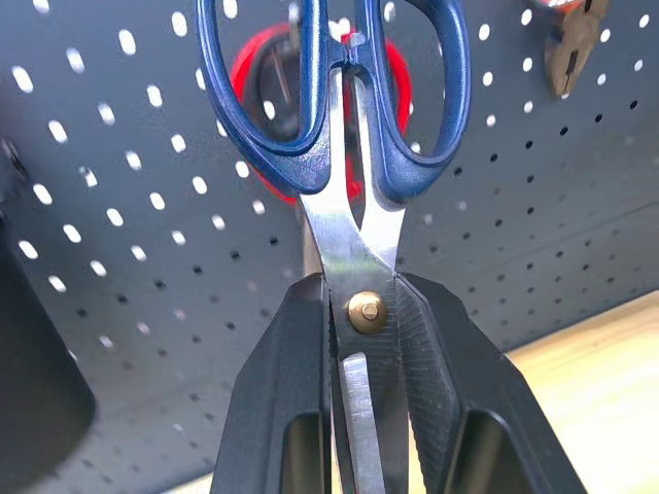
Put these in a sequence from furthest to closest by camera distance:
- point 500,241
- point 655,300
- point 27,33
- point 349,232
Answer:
1. point 655,300
2. point 500,241
3. point 27,33
4. point 349,232

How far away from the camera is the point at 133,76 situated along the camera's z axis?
166mm

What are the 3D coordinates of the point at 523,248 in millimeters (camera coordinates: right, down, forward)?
(129, 0, 267)

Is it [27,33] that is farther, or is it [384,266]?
[27,33]

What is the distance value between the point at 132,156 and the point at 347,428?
0.153m

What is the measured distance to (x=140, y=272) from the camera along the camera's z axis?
0.209 meters

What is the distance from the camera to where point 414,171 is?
0.094m

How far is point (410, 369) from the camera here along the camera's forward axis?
0.083m

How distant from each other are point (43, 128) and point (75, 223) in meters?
0.045

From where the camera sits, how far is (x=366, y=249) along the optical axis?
0.092m

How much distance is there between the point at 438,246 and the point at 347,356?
0.171 m

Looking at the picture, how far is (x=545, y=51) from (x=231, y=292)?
0.673ft

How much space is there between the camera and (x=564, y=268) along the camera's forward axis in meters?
0.288

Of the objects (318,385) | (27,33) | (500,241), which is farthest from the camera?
(500,241)

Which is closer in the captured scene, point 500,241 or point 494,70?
point 494,70

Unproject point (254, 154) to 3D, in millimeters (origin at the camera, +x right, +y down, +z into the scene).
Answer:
(-16, -20, 87)

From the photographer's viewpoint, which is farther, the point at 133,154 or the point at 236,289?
the point at 236,289

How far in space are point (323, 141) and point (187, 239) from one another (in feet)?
0.450

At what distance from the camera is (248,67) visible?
0.172 m

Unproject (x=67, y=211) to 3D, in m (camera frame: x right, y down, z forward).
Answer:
(-0.122, -0.017, 0.188)

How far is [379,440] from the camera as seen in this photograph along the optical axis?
0.301 ft

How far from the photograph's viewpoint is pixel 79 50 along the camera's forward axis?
0.159 metres

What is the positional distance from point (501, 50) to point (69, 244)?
229 millimetres
